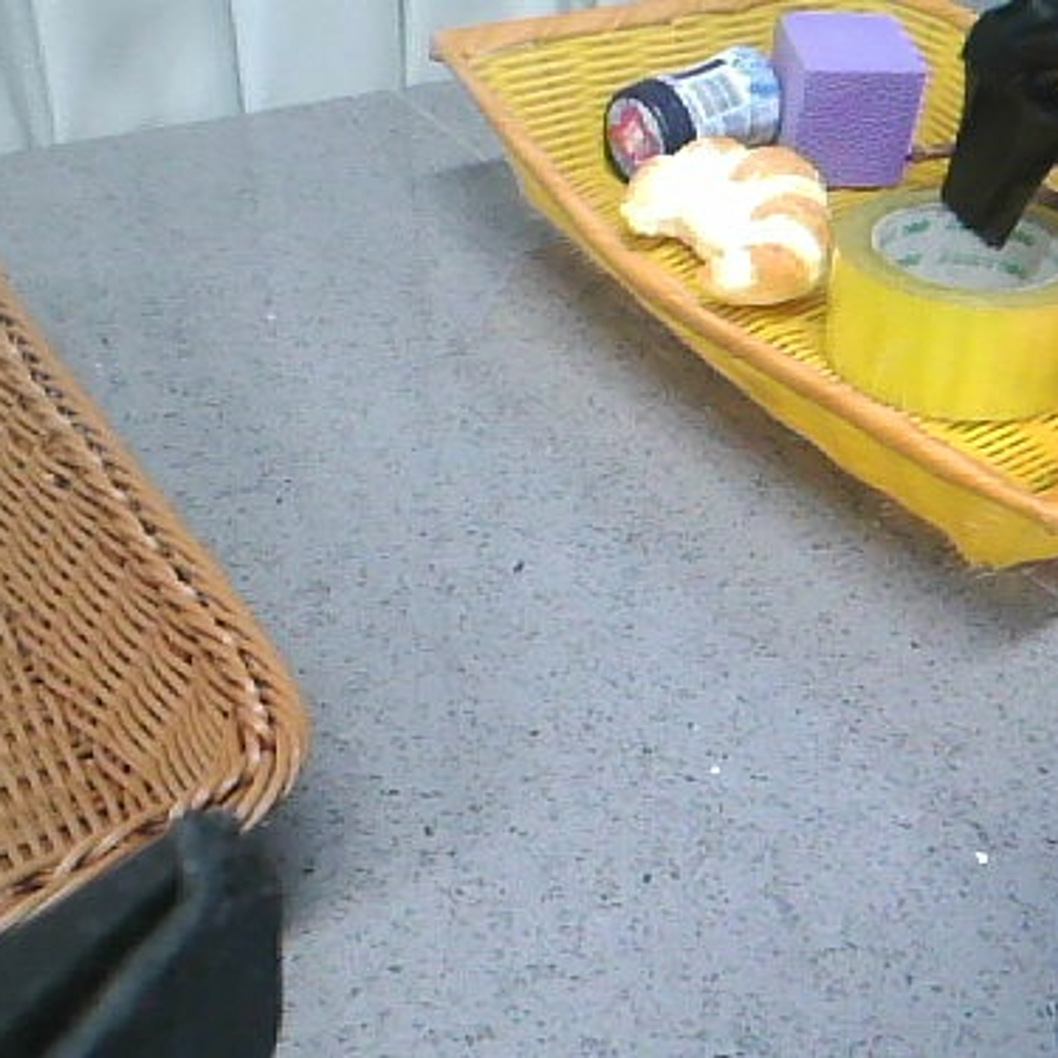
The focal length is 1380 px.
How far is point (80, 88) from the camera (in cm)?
67.3
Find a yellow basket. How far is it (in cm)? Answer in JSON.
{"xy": [988, 517], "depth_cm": 44.7}
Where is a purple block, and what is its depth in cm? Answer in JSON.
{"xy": [847, 94], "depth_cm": 65.2}
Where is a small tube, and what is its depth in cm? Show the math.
Location: (684, 114)
Edge pixels: (608, 132), (780, 87)
Size in pixels = sqrt((780 - 608)**2 + (132 - 87)**2) = 178 px
Actual size ~ 8.7 cm
Depth = focal length * actual size / size in pixels = 1380 * 8.7 / 178 = 67.4 cm
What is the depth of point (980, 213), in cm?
53.9
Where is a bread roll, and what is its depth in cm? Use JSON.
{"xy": [734, 224], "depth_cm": 58.0}
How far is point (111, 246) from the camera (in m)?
0.61
